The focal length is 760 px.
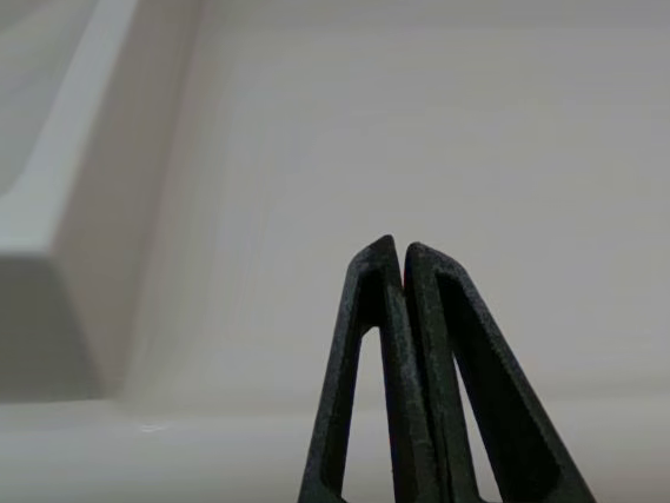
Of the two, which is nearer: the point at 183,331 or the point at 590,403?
the point at 590,403

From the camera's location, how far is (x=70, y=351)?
197mm

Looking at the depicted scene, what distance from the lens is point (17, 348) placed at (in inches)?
7.68

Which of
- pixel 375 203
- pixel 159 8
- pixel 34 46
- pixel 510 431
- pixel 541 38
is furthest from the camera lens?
pixel 34 46

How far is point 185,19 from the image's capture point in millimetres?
364

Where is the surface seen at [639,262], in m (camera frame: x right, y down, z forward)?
(0.102, 0.004, 0.252)

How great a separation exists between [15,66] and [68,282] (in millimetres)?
282

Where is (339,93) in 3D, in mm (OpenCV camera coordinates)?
(2, -68, 334)

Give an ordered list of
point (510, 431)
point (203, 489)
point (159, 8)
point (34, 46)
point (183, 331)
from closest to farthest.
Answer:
point (510, 431)
point (203, 489)
point (183, 331)
point (159, 8)
point (34, 46)

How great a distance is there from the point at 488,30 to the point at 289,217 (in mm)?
169

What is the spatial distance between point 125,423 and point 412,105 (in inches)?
7.44

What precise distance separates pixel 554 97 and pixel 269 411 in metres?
0.202

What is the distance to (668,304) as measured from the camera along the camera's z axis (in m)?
0.237

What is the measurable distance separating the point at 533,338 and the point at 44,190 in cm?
14.5

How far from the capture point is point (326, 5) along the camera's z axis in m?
0.401

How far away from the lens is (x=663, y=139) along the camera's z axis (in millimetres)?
305

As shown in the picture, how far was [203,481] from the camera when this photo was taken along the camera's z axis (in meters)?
0.186

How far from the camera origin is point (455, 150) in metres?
0.302

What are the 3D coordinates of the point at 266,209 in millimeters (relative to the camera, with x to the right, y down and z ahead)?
(-25, -15, 276)

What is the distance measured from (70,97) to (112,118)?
1.4cm

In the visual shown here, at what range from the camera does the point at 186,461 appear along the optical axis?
18.9 centimetres

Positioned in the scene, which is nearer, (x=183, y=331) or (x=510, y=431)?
(x=510, y=431)

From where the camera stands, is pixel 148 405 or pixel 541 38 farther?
pixel 541 38
